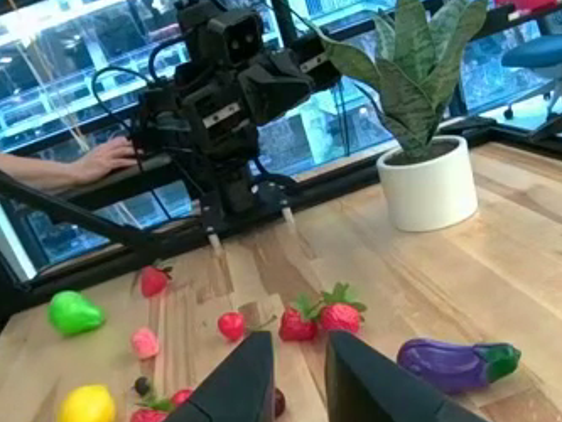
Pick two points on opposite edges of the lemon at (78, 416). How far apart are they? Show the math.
Actual size ~ 4.4 cm
Opposite edges: (58, 416), (115, 416)
Size in pixels = 115 - 58 = 57 px
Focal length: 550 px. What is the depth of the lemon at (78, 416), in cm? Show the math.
Distance = focal length * actual size / size in pixels = 550 * 4.4 / 57 = 42.5 cm
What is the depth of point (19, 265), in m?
0.80
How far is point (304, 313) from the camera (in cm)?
46.5
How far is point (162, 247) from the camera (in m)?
0.78
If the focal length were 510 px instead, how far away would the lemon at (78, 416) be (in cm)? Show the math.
Distance = focal length * actual size / size in pixels = 510 * 4.4 / 57 = 39.4 cm
